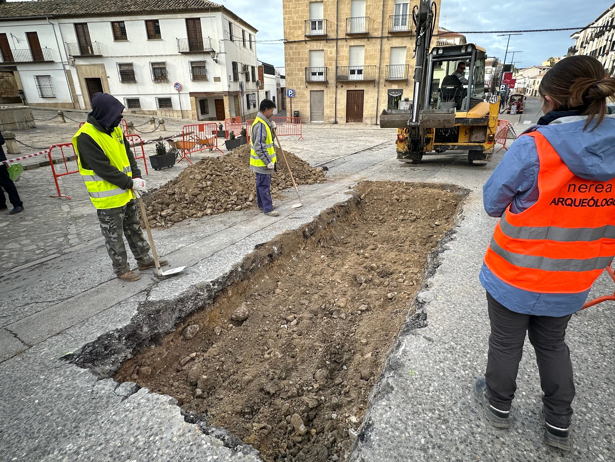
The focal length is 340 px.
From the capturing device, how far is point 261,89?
3666cm

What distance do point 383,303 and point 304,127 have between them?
23023 millimetres

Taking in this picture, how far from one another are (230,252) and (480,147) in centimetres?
678

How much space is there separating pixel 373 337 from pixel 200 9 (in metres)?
28.9

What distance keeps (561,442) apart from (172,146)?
11.4 metres

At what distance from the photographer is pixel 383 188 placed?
22.1 feet

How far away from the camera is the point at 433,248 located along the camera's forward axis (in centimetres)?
419

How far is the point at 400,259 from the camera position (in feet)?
13.9

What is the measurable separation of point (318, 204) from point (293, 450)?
423cm

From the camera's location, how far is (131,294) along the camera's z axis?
10.6 feet

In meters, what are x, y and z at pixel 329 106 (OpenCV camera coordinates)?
(1.76, -9.72, 26.91)

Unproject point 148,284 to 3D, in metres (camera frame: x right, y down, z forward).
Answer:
(-1.59, 0.53, 3.42)

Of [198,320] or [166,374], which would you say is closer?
[166,374]

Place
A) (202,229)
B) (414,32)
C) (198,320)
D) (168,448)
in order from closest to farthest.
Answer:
(168,448), (198,320), (202,229), (414,32)

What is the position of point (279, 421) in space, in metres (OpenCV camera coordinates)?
(-0.18, 1.21, 2.19)

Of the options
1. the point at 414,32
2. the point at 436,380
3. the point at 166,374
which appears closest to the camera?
the point at 436,380

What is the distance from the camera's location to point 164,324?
2.90 meters

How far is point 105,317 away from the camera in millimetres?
2902

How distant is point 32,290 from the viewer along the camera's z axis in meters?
3.45

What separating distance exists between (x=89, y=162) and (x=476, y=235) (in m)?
4.33

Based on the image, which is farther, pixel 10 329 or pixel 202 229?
pixel 202 229

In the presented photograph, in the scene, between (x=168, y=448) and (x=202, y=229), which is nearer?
(x=168, y=448)

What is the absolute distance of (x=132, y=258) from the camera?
159 inches
